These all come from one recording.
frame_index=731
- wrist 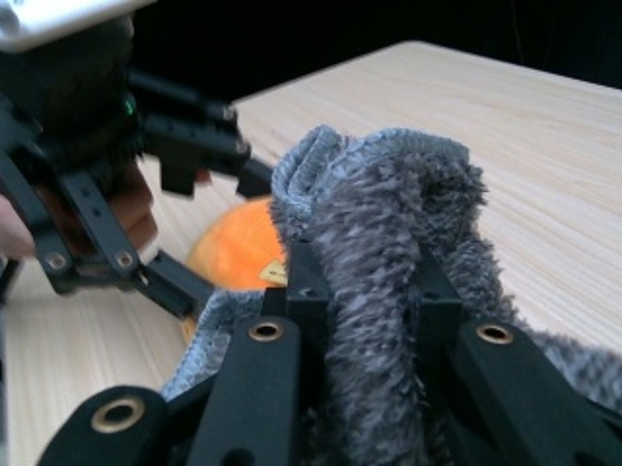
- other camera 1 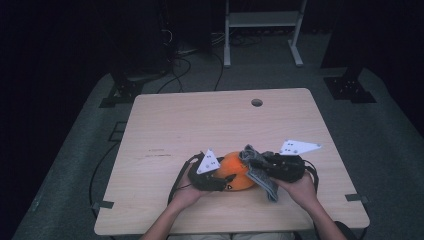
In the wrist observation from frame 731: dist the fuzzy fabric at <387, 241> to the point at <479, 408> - 31 mm.
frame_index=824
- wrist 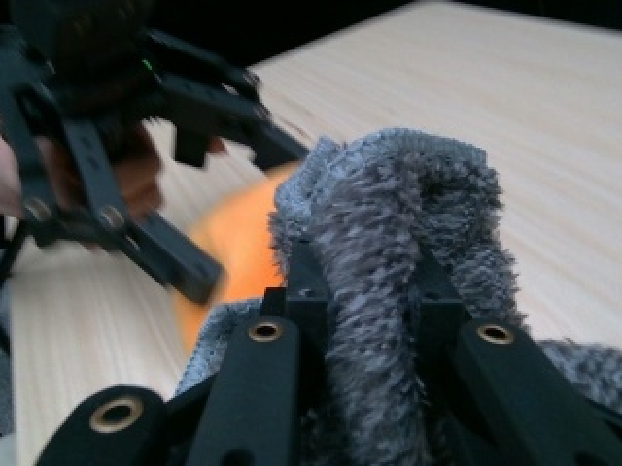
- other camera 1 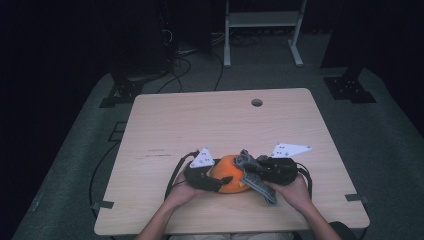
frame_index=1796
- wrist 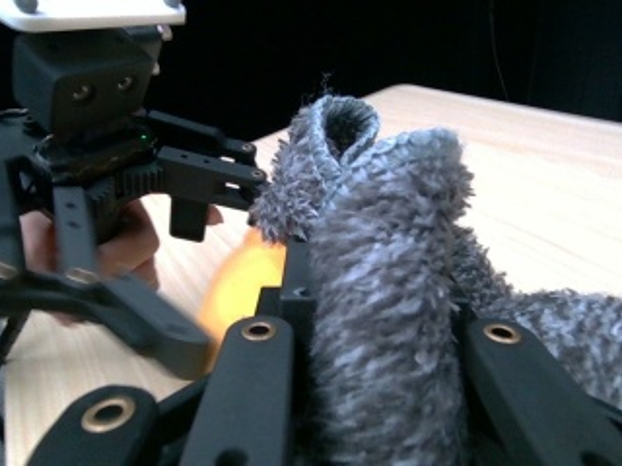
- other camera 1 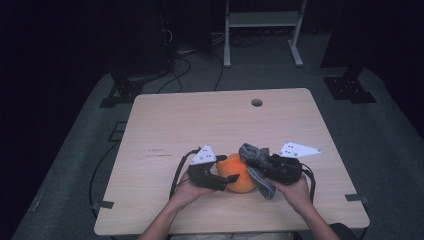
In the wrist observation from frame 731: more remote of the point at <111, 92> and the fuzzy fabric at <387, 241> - The point at <111, 92>.
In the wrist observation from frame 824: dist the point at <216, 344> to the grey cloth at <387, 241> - 41 mm.
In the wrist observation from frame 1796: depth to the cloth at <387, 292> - 67 mm.
